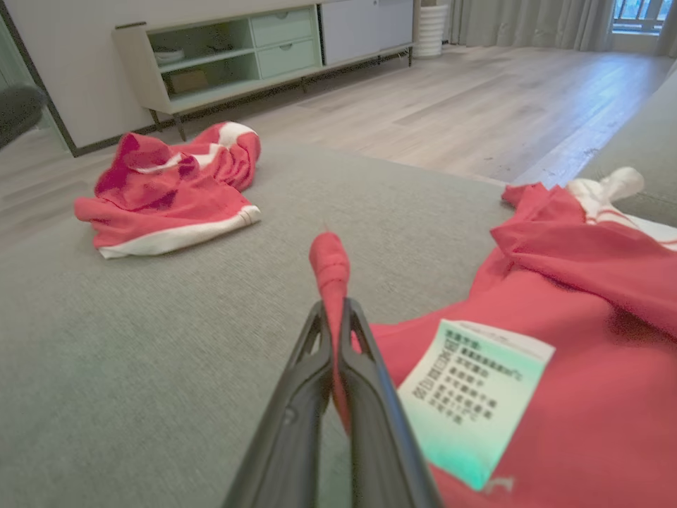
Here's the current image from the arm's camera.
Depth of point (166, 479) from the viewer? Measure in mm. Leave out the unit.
146
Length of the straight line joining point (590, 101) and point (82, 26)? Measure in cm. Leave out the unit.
246.5
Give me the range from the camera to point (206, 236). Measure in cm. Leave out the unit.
28.8
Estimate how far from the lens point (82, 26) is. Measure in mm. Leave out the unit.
1629
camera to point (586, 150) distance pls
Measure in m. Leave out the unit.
1.294
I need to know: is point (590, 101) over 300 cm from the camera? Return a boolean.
false
